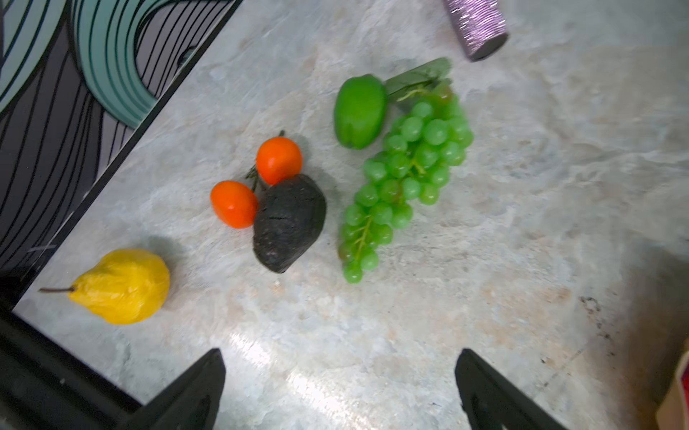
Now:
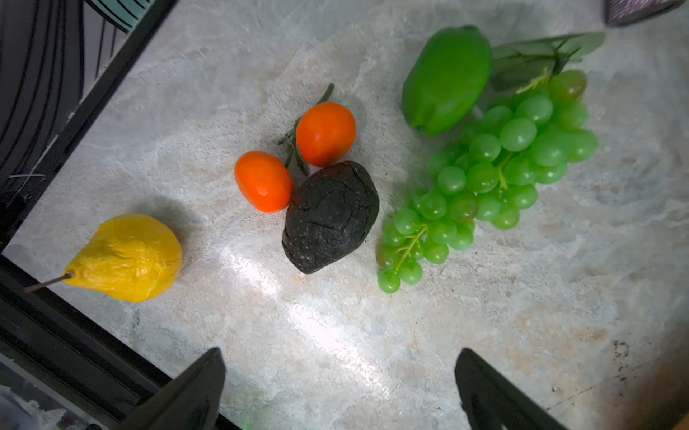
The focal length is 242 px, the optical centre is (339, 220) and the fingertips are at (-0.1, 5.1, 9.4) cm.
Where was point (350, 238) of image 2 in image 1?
[302, 225]
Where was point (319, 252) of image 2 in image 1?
[280, 244]
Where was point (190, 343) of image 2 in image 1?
[177, 372]
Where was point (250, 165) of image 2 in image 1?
[220, 188]
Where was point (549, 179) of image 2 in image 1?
[450, 157]
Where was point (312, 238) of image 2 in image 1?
[272, 231]
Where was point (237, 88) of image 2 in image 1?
[212, 145]
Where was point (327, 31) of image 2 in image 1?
[274, 98]
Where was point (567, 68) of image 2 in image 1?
[439, 86]
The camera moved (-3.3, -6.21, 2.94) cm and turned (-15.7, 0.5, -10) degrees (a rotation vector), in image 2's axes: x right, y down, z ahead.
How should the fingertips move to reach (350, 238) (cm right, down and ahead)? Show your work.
Same point in image 1: (302, 225)
Lens distortion: small
Without the rotation = (302, 225) rotated by (15.7, -0.5, 10) degrees = (304, 151)
Shift in y = 151 − 238 = -87 px
Pixels from centre = 151 − 220 = -69 px
Depth = (focal length × move down − pixels from centre × move ahead) ÷ shift = (242 × (-6.21) − (-69) × 2.94) ÷ (-87) = (-1502.82 − (-202.86)) ÷ (-87) = -1299.96 ÷ (-87) = 14.9 cm
Right of the camera = (x − centre x) × depth ÷ focal length = (350 − 339) × 14.9 ÷ 242 = 0.7 cm
Down from the camera = (y − centre y) × depth ÷ focal length = (238 − 220) × 14.9 ÷ 242 = 1.1 cm
Offset = (right, down, depth) − fingertips = (0.7, 1.1, 14.9) − (-0.1, 5.1, 9.4) = (0.8, -4.0, 5.5) cm
Between the fingers? no
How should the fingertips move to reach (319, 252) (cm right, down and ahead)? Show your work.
Same point in image 1: (280, 244)
Lens distortion: small
Without the rotation = (280, 244) rotated by (15.7, -0.5, 10) degrees = (279, 166)
Shift in y = 166 − 252 = -86 px
Pixels from centre = 166 − 220 = -54 px
Depth = (focal length × move down − pixels from centre × move ahead) ÷ shift = (242 × (-6.21) − (-54) × 2.94) ÷ (-86) = (-1502.82 − (-158.76)) ÷ (-86) = -1344.06 ÷ (-86) = 15.6 cm
Right of the camera ≈ -1.3 cm
Down from the camera ≈ 1.9 cm
Offset = (right, down, depth) − fingertips = (-1.3, 1.9, 15.6) − (-0.1, 5.1, 9.4) = (-1.2, -3.2, 6.2) cm
Between the fingers? no
